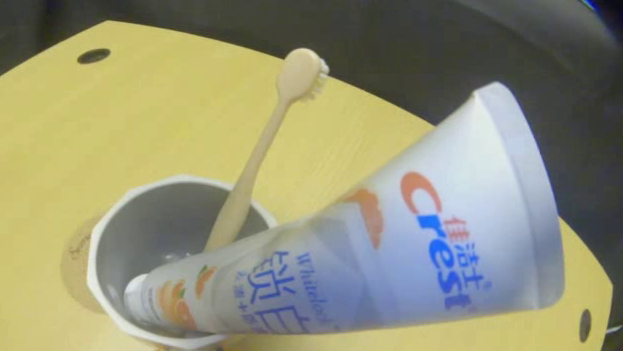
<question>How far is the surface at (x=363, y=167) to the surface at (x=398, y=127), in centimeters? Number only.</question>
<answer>13.3</answer>
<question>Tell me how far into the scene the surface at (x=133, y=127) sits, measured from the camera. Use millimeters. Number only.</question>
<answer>358</answer>
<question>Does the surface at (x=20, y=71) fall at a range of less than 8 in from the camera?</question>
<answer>nope</answer>
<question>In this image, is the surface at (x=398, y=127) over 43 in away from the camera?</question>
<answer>nope</answer>
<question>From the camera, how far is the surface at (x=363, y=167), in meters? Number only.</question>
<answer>0.401</answer>
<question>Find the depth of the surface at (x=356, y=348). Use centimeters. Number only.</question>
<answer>24.3</answer>
